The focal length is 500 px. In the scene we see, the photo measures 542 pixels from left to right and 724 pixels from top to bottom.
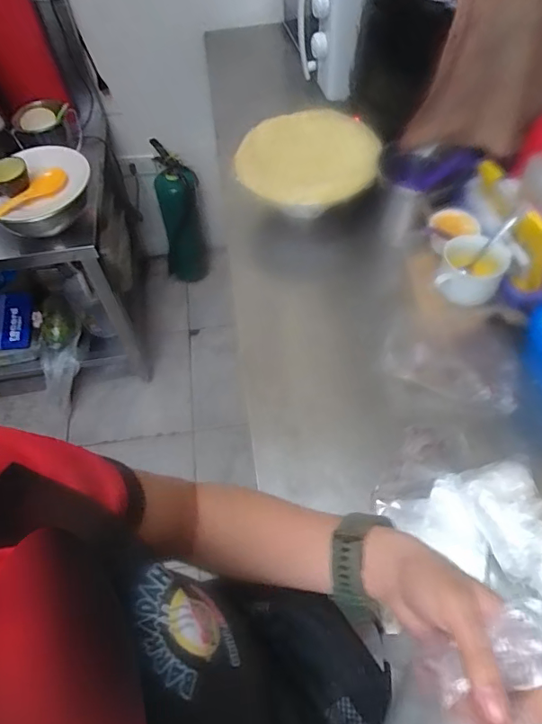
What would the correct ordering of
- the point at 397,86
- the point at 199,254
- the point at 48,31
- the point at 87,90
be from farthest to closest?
the point at 199,254 → the point at 87,90 → the point at 48,31 → the point at 397,86

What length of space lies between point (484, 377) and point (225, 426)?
96.2 cm

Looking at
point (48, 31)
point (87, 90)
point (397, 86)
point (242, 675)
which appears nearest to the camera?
point (242, 675)

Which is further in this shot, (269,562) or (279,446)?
(279,446)

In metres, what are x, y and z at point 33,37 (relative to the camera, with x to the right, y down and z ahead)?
(-0.550, -0.753, 1.153)

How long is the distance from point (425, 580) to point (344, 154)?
2.165 feet

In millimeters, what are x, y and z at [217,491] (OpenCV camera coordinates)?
(-49, 117, 458)

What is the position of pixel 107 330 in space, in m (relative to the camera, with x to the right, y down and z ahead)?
(-0.487, -0.095, 1.498)

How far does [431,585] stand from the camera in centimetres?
31.9

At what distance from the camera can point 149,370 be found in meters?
1.566

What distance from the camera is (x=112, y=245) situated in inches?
57.64

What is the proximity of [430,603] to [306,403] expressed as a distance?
398 mm

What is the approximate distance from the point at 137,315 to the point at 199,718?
4.619 feet

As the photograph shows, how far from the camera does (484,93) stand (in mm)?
746

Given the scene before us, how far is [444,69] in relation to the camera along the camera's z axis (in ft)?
2.364

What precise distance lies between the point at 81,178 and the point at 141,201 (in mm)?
559

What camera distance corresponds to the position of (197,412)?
1.553 meters

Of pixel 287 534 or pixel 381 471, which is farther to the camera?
pixel 381 471

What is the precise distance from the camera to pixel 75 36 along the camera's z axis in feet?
4.019

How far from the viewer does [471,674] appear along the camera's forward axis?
278 mm

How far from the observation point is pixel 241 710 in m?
0.402

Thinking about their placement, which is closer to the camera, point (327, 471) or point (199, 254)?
point (327, 471)

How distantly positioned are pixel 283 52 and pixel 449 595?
3.745 ft
